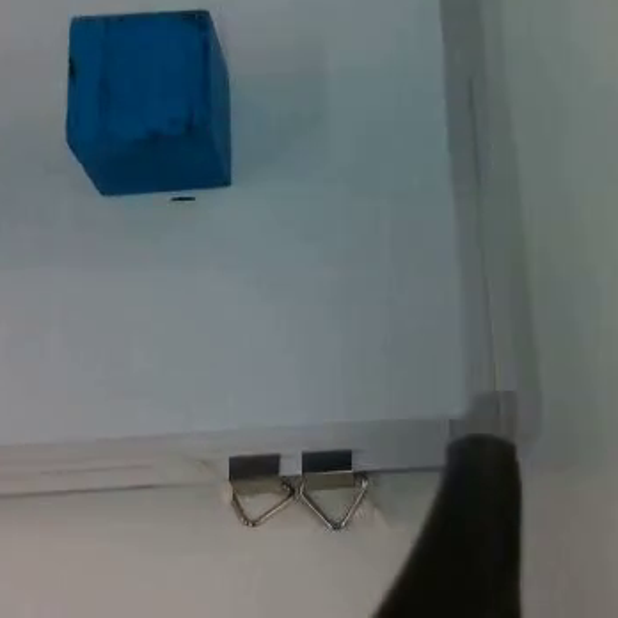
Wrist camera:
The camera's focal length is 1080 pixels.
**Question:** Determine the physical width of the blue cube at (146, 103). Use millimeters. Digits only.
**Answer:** 59

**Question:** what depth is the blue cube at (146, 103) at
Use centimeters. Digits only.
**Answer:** 36.3

